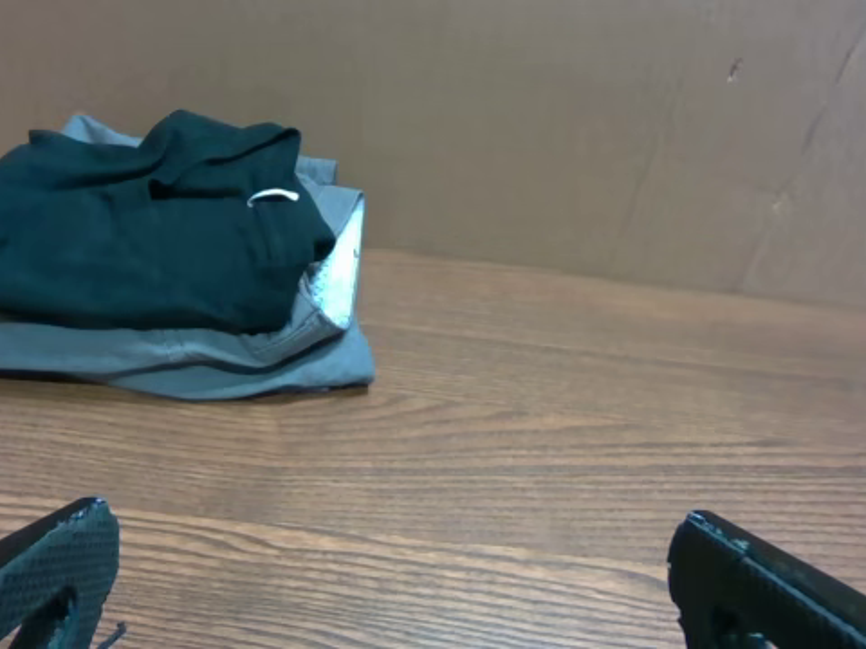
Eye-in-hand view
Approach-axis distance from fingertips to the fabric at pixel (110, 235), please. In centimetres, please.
~27.2 centimetres.
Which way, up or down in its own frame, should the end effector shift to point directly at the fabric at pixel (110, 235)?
Down.
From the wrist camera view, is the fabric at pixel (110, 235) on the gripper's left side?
Yes.
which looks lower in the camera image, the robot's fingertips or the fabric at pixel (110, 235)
The robot's fingertips.
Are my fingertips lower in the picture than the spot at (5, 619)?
No.
